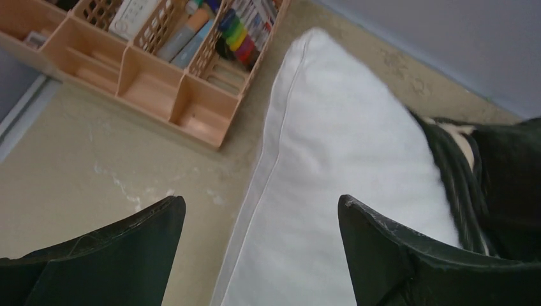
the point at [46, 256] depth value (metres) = 0.07
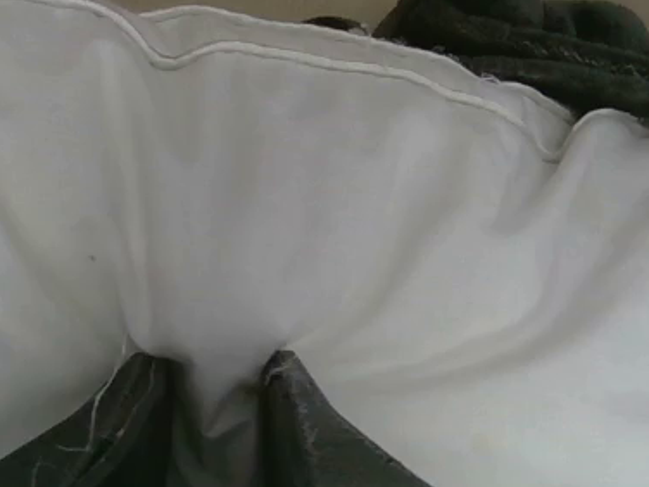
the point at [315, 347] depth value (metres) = 0.16
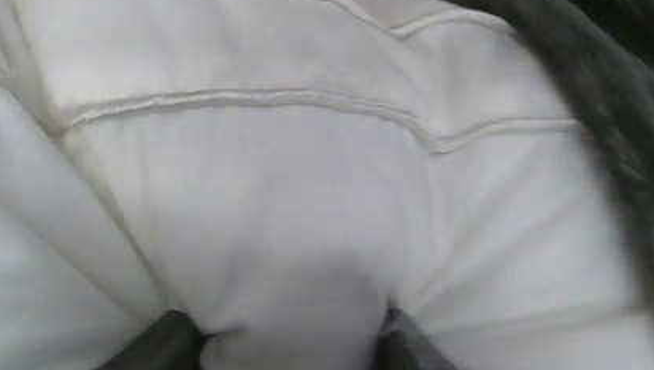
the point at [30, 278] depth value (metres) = 0.12
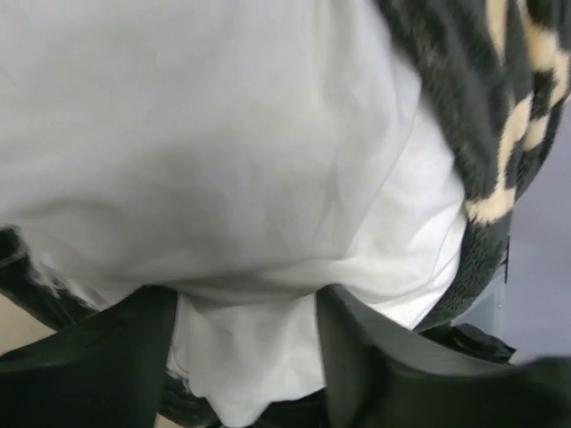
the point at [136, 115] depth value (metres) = 0.10
